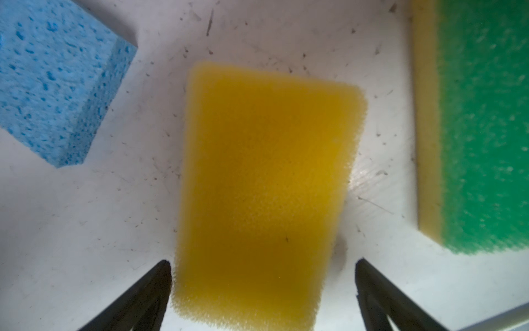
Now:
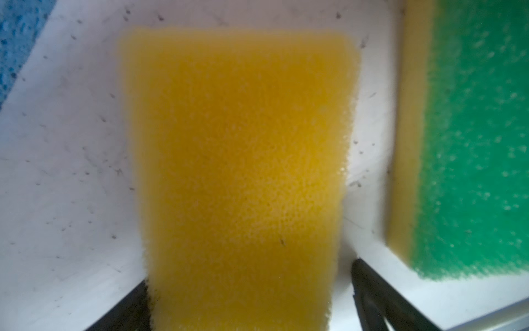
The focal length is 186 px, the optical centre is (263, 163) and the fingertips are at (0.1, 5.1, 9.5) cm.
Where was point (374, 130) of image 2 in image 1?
[394, 122]
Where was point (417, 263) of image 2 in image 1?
[448, 239]
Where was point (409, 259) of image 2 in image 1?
[441, 237]
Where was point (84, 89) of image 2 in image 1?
[154, 113]
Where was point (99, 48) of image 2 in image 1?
[165, 80]
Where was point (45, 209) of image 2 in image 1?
[123, 209]
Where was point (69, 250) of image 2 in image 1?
[140, 243]
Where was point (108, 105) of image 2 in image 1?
[172, 123]
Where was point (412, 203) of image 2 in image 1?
[436, 183]
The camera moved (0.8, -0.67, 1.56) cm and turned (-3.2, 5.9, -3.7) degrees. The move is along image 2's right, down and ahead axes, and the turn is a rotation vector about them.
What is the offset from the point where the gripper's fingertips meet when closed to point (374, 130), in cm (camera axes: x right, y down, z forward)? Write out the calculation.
In image 1: (394, 122)
Lens distortion: small
Corrected for the turn = (394, 122) rotated by (3.2, -5.9, 3.7) degrees = (371, 122)
Disparity in y = 122 - 130 = -8 px, too small to triangulate
Depth by eye ≈ 8.2 cm
Right of the camera = (x - centre x) × depth / focal length = (374 - 263) × 8.2 / 186 = 4.9 cm
Down from the camera = (y - centre y) × depth / focal length = (130 - 163) × 8.2 / 186 = -1.5 cm
Offset = (right, down, depth) - fingertips = (4.9, -1.5, 8.2) - (0.1, 5.1, 9.5) = (4.8, -6.6, -1.3) cm
Between the fingers? no
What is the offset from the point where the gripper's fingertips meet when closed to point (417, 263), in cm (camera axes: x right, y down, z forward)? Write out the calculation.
In image 1: (448, 239)
Lens distortion: small
Corrected for the turn = (448, 239) rotated by (3.2, -5.9, 3.7) degrees = (406, 231)
Disparity in y = 231 - 263 = -32 px
Pixels from centre = 231 - 163 = 68 px
Depth = (focal length × move down - pixels from centre × move ahead) / disparity = (186 × (-0.67) - 68 × 1.56) / (-32) = (-124.62 - 106.08) / (-32) = -230.7 / (-32) = 7.2 cm
Right of the camera ≈ 6.0 cm
Down from the camera ≈ 3.6 cm
Offset = (right, down, depth) - fingertips = (6.0, 3.6, 7.2) - (0.1, 5.1, 9.5) = (5.9, -1.5, -2.3) cm
Between the fingers? no
